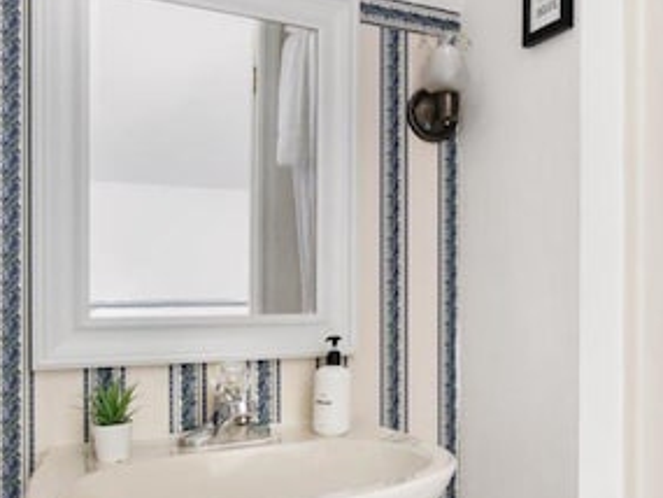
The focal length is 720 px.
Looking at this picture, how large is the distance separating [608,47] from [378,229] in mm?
610

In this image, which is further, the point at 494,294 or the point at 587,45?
the point at 494,294

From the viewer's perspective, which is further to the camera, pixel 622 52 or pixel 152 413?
pixel 152 413

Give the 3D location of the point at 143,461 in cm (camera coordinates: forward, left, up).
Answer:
(127, 30, -36)

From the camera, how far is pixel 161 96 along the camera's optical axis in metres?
1.44

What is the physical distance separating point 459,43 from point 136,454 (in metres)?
1.04

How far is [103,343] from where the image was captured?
1.36 metres

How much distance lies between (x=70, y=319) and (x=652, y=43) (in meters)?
1.11

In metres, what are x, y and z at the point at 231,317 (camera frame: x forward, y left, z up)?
(1.45, 0.18, -0.14)

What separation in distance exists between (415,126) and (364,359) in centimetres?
51

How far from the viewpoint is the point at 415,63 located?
161 cm

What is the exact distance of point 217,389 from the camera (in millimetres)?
1440

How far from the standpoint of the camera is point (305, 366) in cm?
152

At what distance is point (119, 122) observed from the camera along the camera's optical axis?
4.63 ft

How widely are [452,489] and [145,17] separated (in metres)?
1.15

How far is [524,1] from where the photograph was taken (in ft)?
4.38

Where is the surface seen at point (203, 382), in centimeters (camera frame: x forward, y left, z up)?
(145, 24, -26)

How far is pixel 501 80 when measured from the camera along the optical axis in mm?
1438

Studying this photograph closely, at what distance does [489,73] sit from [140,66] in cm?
67

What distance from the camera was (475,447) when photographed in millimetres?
1514

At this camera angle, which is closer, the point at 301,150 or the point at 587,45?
the point at 587,45
